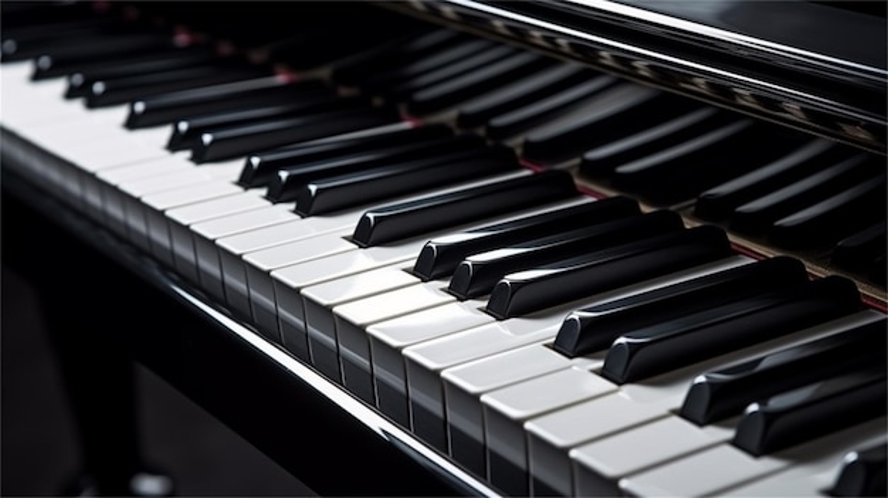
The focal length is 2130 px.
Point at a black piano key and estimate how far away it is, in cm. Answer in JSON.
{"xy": [726, 328], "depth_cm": 74.8}
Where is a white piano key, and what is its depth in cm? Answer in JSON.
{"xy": [322, 250], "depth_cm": 87.1}
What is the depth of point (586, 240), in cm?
83.4
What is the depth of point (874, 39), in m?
0.78
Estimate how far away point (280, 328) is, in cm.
85.9
